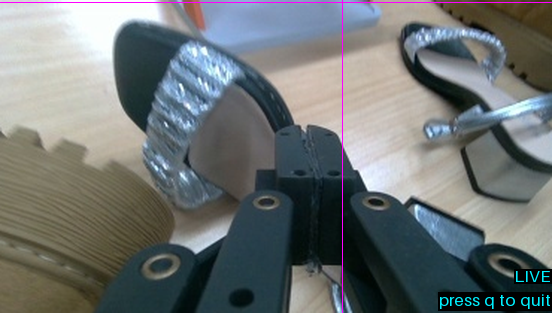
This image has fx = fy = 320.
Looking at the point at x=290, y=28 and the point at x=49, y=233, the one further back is the point at x=290, y=28.
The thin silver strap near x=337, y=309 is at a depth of 7in.
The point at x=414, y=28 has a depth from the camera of 15in.
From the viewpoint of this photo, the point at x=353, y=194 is 3in away.
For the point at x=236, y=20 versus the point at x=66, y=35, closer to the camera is the point at x=66, y=35.
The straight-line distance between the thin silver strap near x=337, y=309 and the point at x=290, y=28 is 11in.
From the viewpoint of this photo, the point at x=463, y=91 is 12in away.
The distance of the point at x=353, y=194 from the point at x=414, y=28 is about 14in.
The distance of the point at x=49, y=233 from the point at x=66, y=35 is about 10in.
